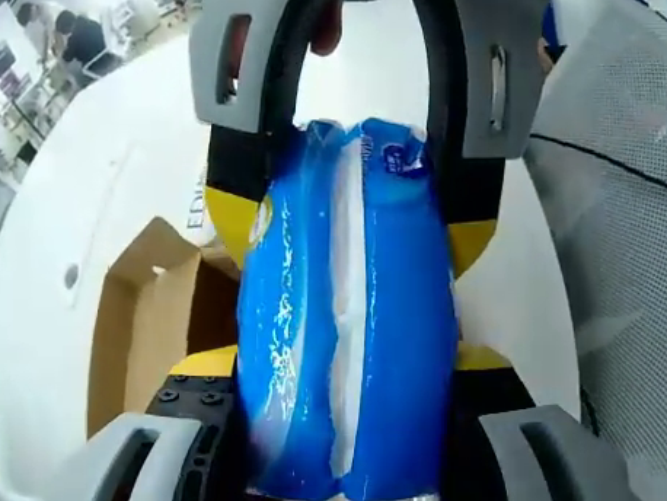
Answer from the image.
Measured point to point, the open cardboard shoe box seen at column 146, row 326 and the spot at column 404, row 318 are 263 mm apart.
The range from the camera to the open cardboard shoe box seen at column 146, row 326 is 247 mm.
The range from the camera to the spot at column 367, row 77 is 369 mm.
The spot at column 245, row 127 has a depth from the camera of 83 mm.
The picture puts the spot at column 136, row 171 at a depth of 391 mm.
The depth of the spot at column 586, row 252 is 210 mm.
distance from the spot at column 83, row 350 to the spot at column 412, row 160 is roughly 415 mm
